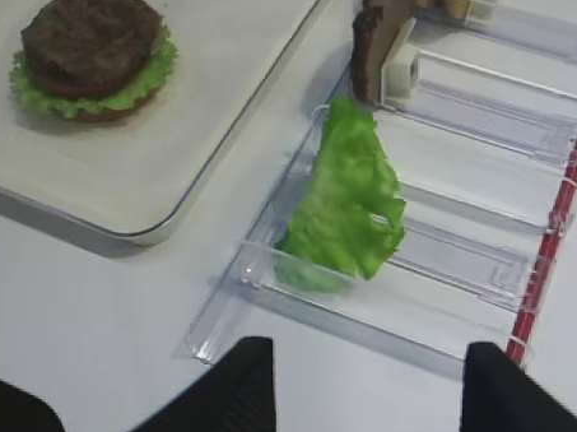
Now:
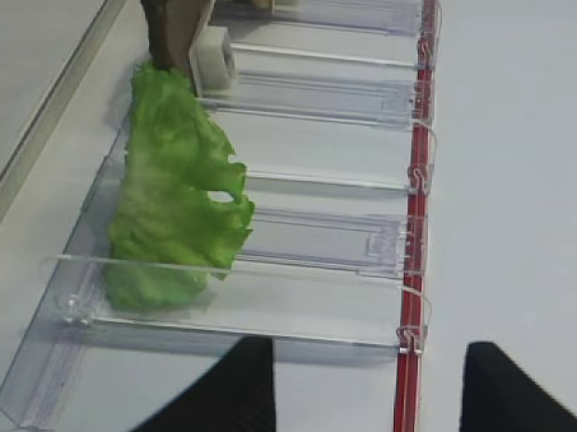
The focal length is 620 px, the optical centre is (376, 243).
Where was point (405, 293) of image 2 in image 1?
[516, 328]
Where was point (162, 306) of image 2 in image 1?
[315, 288]
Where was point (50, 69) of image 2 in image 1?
[266, 49]
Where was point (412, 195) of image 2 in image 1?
[547, 235]
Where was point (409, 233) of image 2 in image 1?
[534, 272]
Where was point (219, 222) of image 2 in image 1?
[374, 238]
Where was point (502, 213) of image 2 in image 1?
out of view
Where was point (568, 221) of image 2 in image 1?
out of view
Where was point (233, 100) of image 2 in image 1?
[410, 108]
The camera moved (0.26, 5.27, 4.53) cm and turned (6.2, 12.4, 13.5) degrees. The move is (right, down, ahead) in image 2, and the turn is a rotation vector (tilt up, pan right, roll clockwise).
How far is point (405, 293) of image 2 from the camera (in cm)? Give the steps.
In image 1: (516, 328)
Lens distortion: small
Without the rotation = (516, 328) rotated by (-6.2, -12.4, -13.5) degrees = (405, 375)
Shift in y = 375 − 293 = 82 px
Pixels from centre = 375 − 243 = 132 px
Depth = (focal length × move down − pixels from centre × move ahead) ÷ shift = (620 × 5.27 − 132 × 4.53) ÷ 82 = (3267.4 − 597.96) ÷ 82 = 2669.44 ÷ 82 = 32.6 cm
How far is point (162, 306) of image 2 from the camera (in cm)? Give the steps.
In image 1: (315, 288)
Lens distortion: small
Without the rotation = (315, 288) rotated by (-6.2, -12.4, -13.5) degrees = (195, 390)
Shift in y = 390 − 306 = 84 px
Pixels from centre = 390 − 243 = 147 px
Depth = (focal length × move down − pixels from centre × move ahead) ÷ shift = (620 × 5.27 − 147 × 4.53) ÷ 84 = (3267.4 − 665.91) ÷ 84 = 2601.49 ÷ 84 = 31.0 cm
